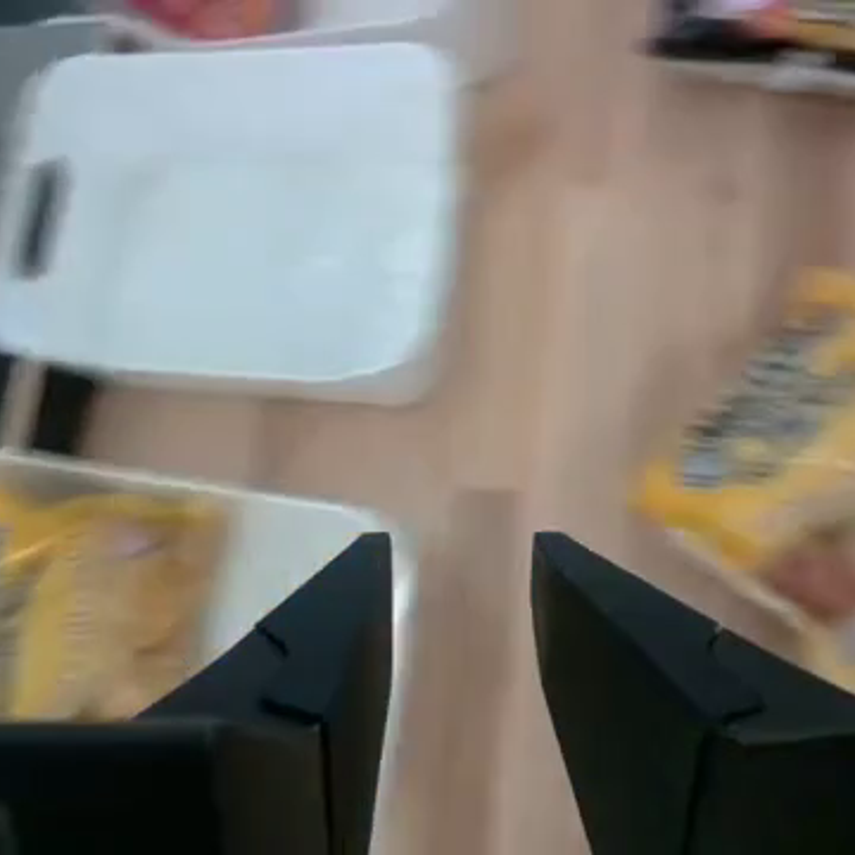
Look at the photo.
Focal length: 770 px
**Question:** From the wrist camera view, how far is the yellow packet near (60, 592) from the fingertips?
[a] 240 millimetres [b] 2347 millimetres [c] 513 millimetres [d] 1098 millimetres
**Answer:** a

